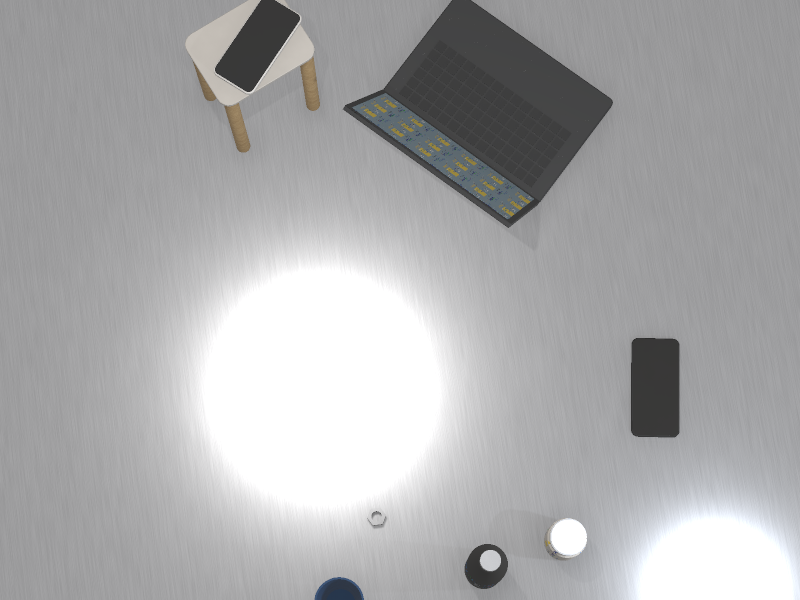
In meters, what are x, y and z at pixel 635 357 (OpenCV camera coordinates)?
(0.371, 0.091, 3.136)

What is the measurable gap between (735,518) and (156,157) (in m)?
1.08

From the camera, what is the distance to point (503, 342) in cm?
314.8

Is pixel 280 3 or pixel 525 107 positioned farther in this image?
pixel 525 107

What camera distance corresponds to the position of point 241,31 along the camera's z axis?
9.685ft

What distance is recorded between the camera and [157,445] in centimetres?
311.7

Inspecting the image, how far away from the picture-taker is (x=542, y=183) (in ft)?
10.45

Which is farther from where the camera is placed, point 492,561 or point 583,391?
point 583,391

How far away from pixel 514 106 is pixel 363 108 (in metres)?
0.28

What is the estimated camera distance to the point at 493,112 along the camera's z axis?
3.21 meters

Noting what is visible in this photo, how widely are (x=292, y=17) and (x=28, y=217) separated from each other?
56.9cm

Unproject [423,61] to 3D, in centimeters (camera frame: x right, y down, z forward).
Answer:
(3.8, -38.6, 322.2)

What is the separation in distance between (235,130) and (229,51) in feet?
0.56

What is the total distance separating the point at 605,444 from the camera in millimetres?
3118

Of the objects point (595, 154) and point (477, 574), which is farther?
point (595, 154)

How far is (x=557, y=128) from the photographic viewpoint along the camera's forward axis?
3201mm

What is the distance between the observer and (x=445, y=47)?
3227 millimetres
